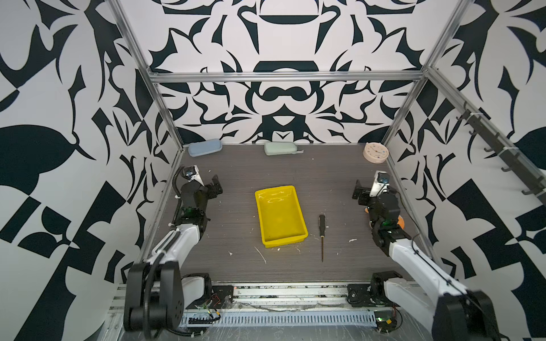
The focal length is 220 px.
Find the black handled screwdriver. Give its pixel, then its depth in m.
(321, 220), 0.923 m
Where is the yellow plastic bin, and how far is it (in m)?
(281, 221), 0.930 m
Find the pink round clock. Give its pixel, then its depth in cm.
(375, 152), 116.5 cm
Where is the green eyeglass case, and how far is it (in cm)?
(270, 149), 117.1 cm
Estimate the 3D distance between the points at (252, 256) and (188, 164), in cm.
62.2
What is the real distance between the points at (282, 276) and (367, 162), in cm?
73.7
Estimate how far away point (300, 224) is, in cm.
86.6
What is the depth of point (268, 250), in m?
0.863
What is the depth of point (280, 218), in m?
0.936
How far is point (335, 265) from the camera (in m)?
0.830
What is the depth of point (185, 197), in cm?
64.2
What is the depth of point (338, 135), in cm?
124.6
